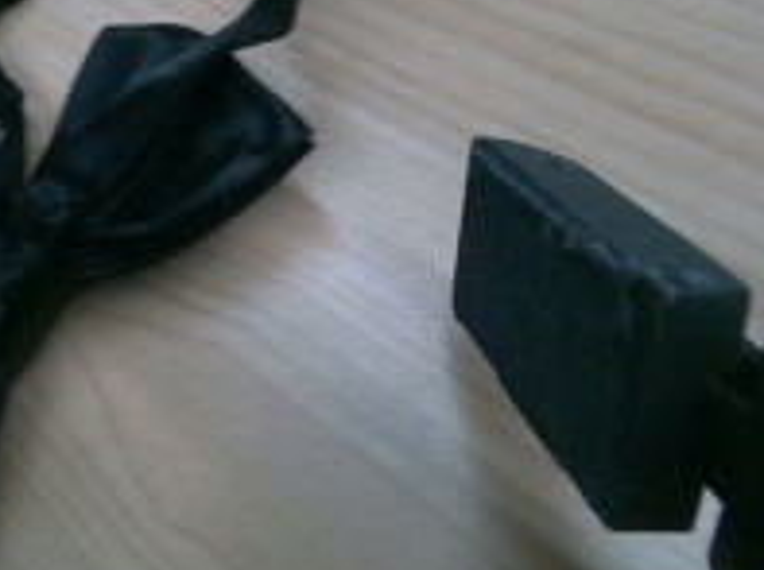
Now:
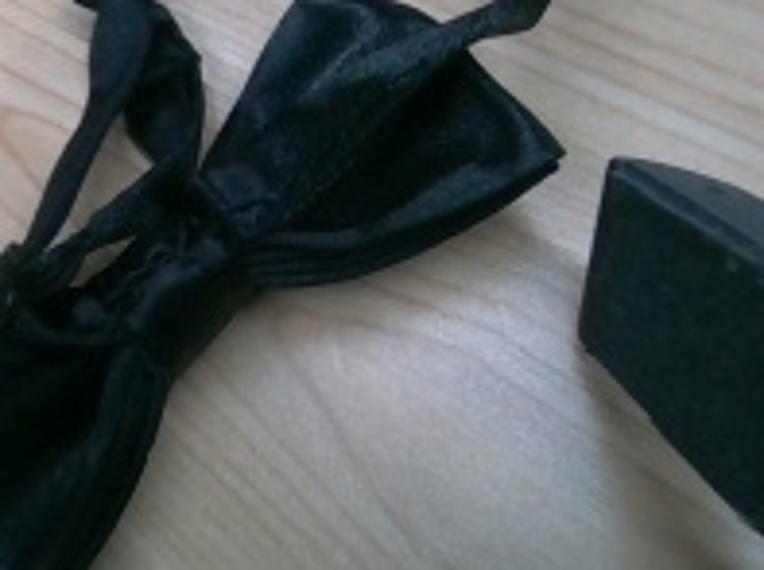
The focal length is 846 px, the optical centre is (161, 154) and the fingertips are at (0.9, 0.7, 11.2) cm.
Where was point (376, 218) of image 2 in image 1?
[169, 208]
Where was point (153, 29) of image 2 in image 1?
out of view
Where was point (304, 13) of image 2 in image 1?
[108, 44]
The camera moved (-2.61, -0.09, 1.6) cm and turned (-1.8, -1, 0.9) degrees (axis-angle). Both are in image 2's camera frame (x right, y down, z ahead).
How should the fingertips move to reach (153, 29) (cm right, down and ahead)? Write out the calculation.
Same point in image 1: out of view, so can't triangulate
Estimated depth: about 11.9 cm
Right of the camera = (x - centre x) * depth / focal length = (153 - 161) * 11.9 / 846 = -0.1 cm
Down from the camera = (y - centre y) * depth / focal length = (29 - 154) * 11.9 / 846 = -1.8 cm
Offset = (right, down, depth) - fingertips = (-0.1, -1.8, 11.9) - (0.9, 0.7, 11.2) = (-1.0, -2.5, 0.7) cm
Is that point where the fingertips would close? no
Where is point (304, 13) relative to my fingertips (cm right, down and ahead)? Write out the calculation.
Same point in image 1: (108, 44)
Lens distortion: small
Corrected for the turn = (108, 44) rotated by (1.8, 1, -0.9) degrees = (121, 18)
Disparity in x = 121 - 304 = -183 px
Pixels from centre = 121 - 161 = -40 px
Depth = (focal length * move right - pixels from centre * move ahead) / disparity = (846 * (-2.61) - (-40) * 1.6) / (-183) = (-2208.06 - (-64)) / (-183) = -2144.06 / (-183) = 11.7 cm
Right of the camera = (x - centre x) * depth / focal length = (304 - 161) * 11.7 / 846 = 2.0 cm
Down from the camera = (y - centre y) * depth / focal length = (13 - 154) * 11.7 / 846 = -1.9 cm
Offset = (right, down, depth) - fingertips = (2.0, -1.9, 11.7) - (0.9, 0.7, 11.2) = (1.1, -2.6, 0.5) cm
Is that point where the fingertips would close? no
